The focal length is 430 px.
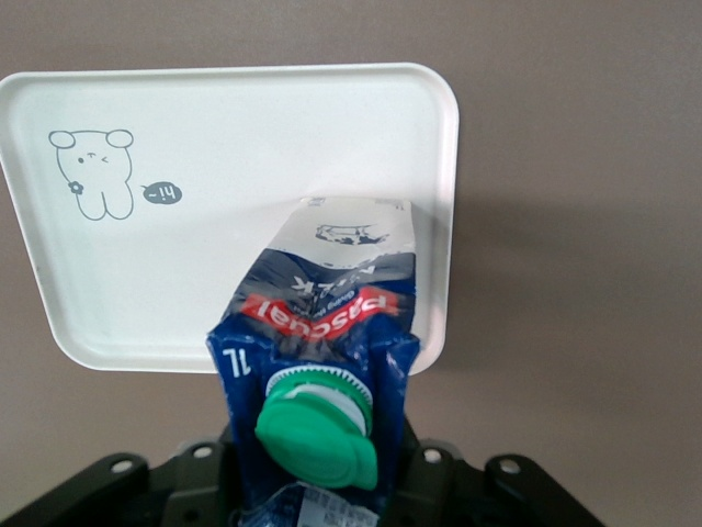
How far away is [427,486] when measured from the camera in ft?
0.337

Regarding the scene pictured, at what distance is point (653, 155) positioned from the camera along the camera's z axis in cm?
27.5

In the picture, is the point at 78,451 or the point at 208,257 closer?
the point at 208,257

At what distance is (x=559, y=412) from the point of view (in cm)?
34.5

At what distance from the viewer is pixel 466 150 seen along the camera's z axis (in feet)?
0.924

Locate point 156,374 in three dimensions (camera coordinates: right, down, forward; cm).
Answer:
(-16.7, 9.3, 35.7)

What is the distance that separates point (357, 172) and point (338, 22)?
9.3 centimetres

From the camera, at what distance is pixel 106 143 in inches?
11.53

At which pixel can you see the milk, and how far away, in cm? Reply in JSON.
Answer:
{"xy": [318, 329], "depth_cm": 13.7}

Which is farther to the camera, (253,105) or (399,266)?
(253,105)

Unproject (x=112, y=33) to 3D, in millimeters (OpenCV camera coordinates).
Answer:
(-155, -149, 270)

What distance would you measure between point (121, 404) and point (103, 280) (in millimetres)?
117

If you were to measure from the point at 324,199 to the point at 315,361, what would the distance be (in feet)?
0.590

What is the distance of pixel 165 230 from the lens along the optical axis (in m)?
0.312

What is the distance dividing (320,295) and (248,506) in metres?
0.071

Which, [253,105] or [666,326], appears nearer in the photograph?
[253,105]

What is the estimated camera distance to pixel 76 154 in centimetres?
29.7

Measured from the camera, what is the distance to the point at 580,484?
36.9 cm
